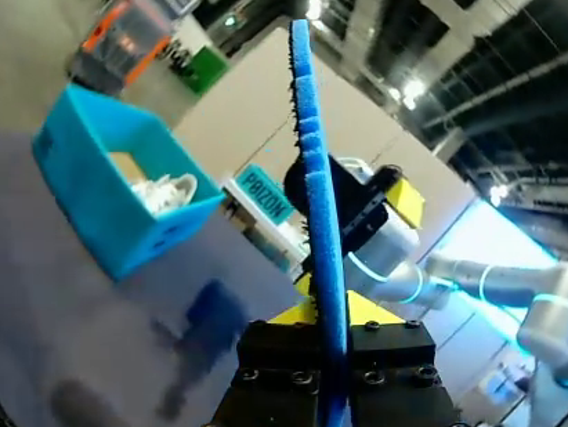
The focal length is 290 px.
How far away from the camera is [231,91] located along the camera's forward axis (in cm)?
252.3

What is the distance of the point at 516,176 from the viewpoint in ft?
18.77

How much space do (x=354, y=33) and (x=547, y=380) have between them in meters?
8.03

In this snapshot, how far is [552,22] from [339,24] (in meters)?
5.64

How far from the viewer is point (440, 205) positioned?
2.03 meters

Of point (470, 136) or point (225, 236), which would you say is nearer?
point (225, 236)

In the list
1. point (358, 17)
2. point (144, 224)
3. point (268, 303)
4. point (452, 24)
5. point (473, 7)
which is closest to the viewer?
point (144, 224)

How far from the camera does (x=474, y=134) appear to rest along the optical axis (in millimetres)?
5927

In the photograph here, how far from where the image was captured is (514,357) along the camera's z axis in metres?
2.04

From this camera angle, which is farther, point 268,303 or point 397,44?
point 397,44

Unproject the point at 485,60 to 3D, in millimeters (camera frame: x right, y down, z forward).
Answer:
(3993, -3088, 4263)

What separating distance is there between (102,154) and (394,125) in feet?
7.20

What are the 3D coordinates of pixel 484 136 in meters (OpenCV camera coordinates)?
(4.911, -1.854, 5.807)

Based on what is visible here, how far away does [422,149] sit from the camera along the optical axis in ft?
6.75

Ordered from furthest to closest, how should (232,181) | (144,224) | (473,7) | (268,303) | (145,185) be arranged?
(473,7)
(232,181)
(268,303)
(145,185)
(144,224)

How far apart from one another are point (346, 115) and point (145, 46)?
216.1cm

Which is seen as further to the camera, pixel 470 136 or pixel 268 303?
pixel 470 136

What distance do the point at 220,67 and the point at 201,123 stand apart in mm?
4526

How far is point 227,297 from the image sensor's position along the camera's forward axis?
0.64 meters

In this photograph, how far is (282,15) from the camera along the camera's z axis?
6.86 metres

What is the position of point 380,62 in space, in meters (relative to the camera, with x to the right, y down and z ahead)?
(2.510, -4.076, 6.832)

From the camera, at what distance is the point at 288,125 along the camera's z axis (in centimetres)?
245.4

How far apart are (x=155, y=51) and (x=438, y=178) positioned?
3.00 metres
